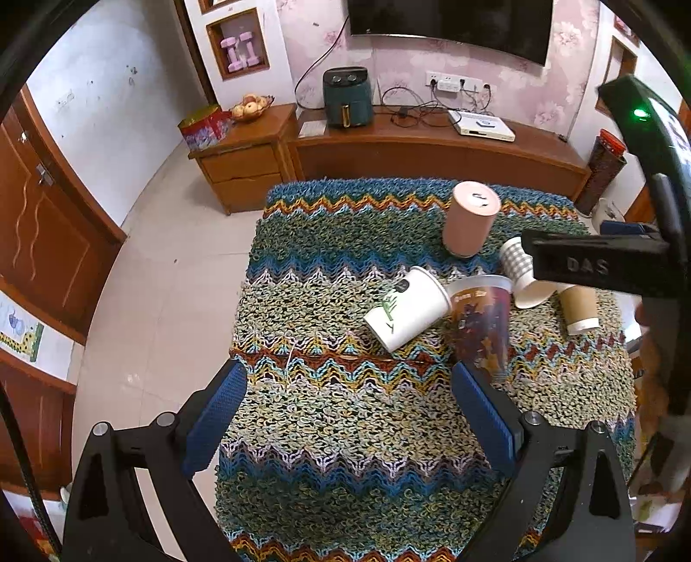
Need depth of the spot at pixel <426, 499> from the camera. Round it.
The spot at pixel <426, 499> sits 9in from the camera.
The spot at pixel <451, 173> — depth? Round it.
The spot at pixel <451, 173> is at a depth of 47in.
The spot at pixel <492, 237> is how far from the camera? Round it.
The spot at pixel <492, 237> appears at a camera distance of 15in.
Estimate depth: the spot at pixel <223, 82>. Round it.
Relative to the camera, the spot at pixel <223, 82> sits at a depth of 39in.
